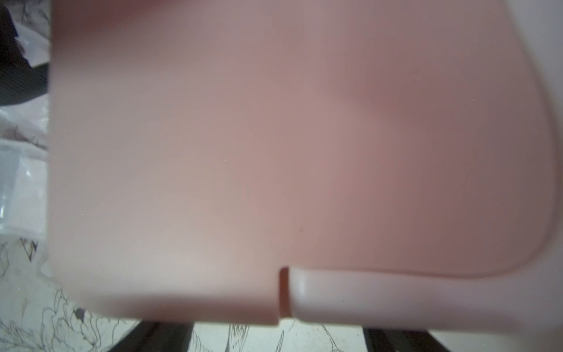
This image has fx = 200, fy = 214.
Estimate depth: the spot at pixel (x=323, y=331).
0.201 m
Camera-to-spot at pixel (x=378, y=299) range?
0.077 m
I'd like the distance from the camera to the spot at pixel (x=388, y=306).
0.073 m
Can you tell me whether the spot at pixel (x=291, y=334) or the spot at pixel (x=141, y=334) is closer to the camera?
the spot at pixel (x=141, y=334)
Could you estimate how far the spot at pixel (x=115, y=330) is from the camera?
0.216 m
